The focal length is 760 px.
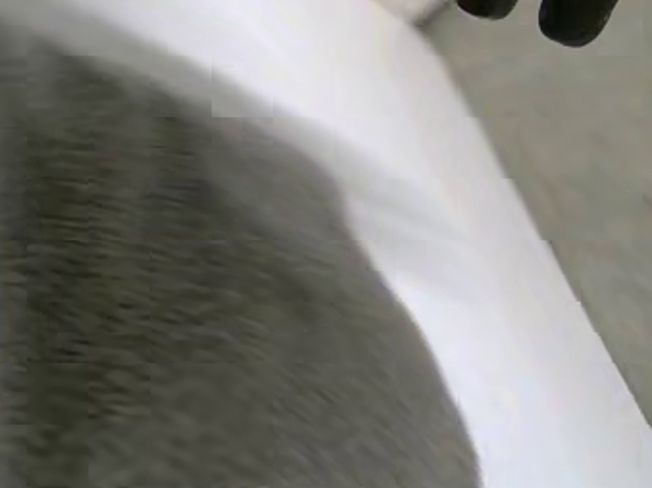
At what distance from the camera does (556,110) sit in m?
0.777

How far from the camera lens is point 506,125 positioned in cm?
81.1

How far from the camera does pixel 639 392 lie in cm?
66.0

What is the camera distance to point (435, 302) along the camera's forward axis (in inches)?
20.51

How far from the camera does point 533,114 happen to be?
793 mm

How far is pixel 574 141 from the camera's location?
75.6 cm

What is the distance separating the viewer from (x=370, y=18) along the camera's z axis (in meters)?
0.796

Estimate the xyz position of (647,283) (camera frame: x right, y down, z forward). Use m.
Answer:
(0.276, 0.033, 0.678)

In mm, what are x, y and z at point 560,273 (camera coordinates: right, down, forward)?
(217, 27, 726)

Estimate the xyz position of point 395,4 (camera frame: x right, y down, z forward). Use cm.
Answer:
(8.0, -27.8, 87.6)

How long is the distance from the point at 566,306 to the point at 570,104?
0.698ft

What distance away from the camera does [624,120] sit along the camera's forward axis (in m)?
0.726

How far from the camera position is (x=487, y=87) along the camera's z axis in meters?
0.841
